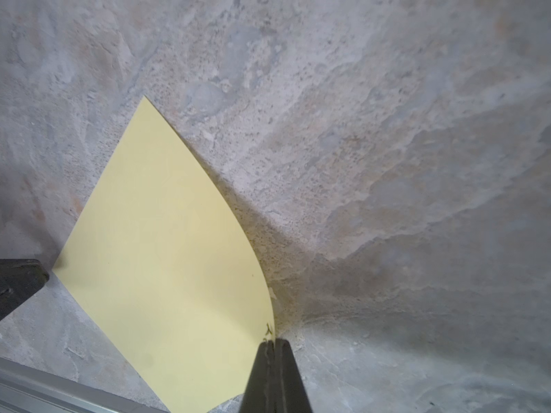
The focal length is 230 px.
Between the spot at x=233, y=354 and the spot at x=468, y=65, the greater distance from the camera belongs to the spot at x=233, y=354.
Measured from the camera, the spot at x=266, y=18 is 10 centimeters away.
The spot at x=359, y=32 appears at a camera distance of 9 centimeters.
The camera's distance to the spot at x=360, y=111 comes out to 10 centimeters.
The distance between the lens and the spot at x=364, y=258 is 11 centimeters.
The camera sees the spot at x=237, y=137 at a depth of 11 centimeters.
